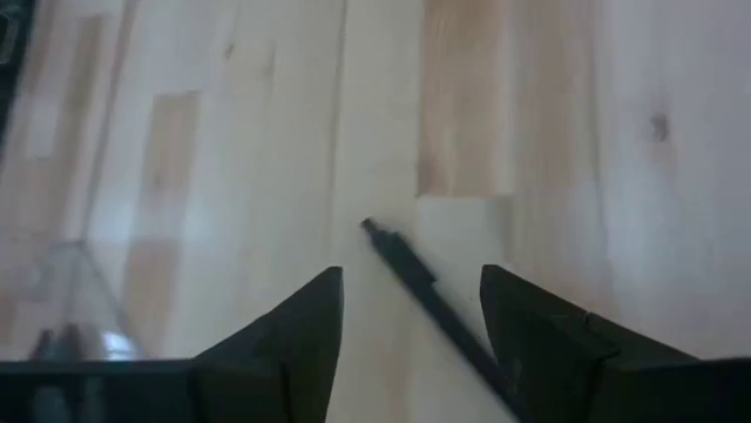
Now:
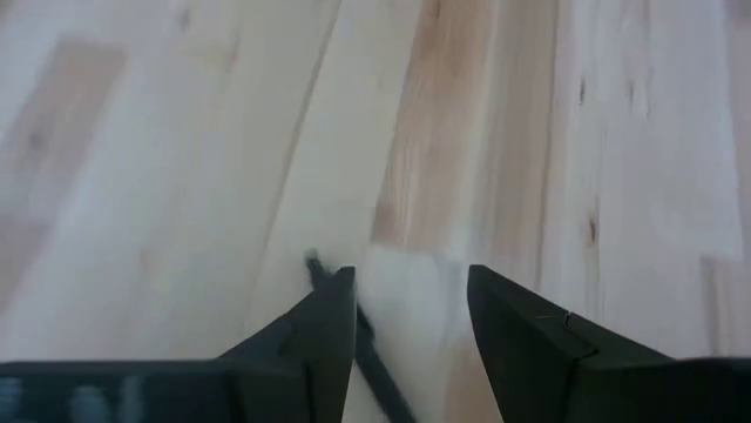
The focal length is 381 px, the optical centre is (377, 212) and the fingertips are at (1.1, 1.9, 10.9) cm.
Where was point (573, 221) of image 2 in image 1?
[633, 124]
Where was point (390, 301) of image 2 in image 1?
[446, 245]
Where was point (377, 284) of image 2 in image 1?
[432, 233]
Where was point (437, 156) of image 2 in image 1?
[468, 96]
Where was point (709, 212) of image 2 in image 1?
out of view
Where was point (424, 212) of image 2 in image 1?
[464, 155]
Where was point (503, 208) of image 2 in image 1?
[548, 130]
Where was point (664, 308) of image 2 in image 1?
out of view
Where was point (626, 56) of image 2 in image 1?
out of view
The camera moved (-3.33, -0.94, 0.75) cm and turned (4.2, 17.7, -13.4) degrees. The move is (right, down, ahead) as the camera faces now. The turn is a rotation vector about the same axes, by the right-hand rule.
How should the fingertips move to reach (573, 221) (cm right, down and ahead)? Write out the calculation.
In image 1: (633, 124)
Lens distortion: small
Corrected for the turn = (633, 124) rotated by (-4.2, -17.7, 13.4) degrees = (495, 203)
Shift in x = 495 - 573 = -78 px
Pixels from centre = 495 - 377 = 118 px
Depth = (focal length * move right - pixels from centre * move ahead) / shift = (381 * (-3.33) - 118 * 0.75) / (-78) = (-1268.73 - 88.5) / (-78) = -1357.23 / (-78) = 17.4 cm
Right of the camera = (x - centre x) * depth / focal length = (573 - 377) * 17.4 / 381 = 9.0 cm
Down from the camera = (y - centre y) * depth / focal length = (221 - 212) * 17.4 / 381 = 0.4 cm
From the fingertips = (right, down, depth) - fingertips = (9.0, 0.4, 17.4) - (1.1, 1.9, 10.9) = (7.9, -1.5, 6.5) cm
Between the fingers? no
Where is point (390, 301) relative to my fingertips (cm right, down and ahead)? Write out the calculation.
In image 1: (446, 245)
Lens distortion: small
Corrected for the turn = (446, 245) rotated by (-4.2, -17.7, 13.4) degrees = (315, 275)
Shift in x = 315 - 390 = -75 px
Pixels from centre = 315 - 377 = -62 px
Depth = (focal length * move right - pixels from centre * move ahead) / shift = (381 * (-3.33) - (-62) * 0.75) / (-75) = (-1268.73 - (-46.5)) / (-75) = -1222.23 / (-75) = 16.3 cm
Right of the camera = (x - centre x) * depth / focal length = (390 - 377) * 16.3 / 381 = 0.6 cm
Down from the camera = (y - centre y) * depth / focal length = (301 - 212) * 16.3 / 381 = 3.8 cm
From the fingertips = (right, down, depth) - fingertips = (0.6, 3.8, 16.3) - (1.1, 1.9, 10.9) = (-0.5, 1.9, 5.4) cm
Between the fingers? no
